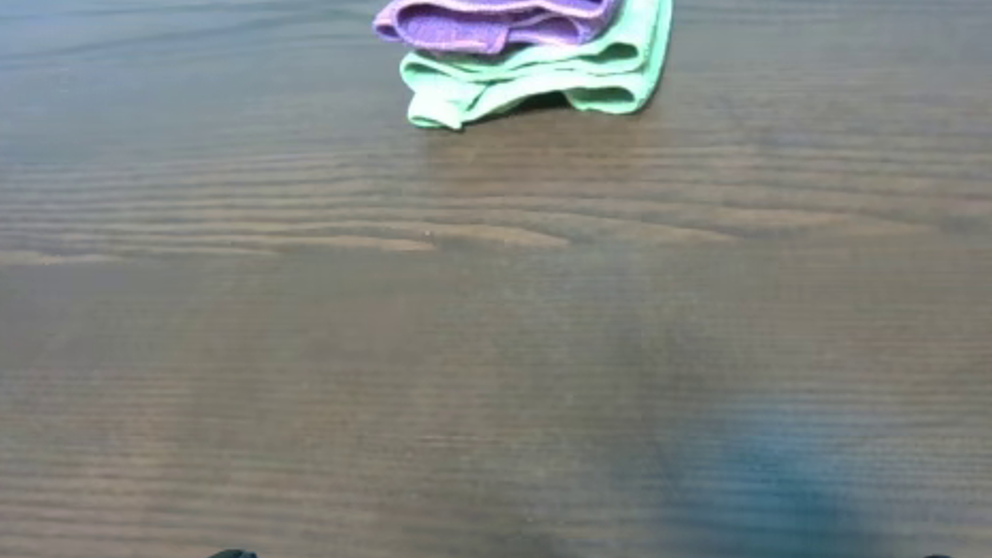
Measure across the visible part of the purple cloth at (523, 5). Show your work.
Real span ≈ 11.5 cm
Edges: (388, 5), (618, 5)
Apparent span = 618 - 388 = 230 px
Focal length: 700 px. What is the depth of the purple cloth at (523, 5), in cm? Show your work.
Depth = focal length · real span / apparent span = 700 · 11.5 / 230 = 35.0 cm
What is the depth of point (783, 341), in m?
0.267
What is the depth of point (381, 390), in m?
0.269
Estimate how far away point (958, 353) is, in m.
0.255
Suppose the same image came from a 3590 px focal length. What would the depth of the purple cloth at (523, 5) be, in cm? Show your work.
Depth = focal length · real span / apparent span = 3590 · 11.5 / 230 = 179.5 cm
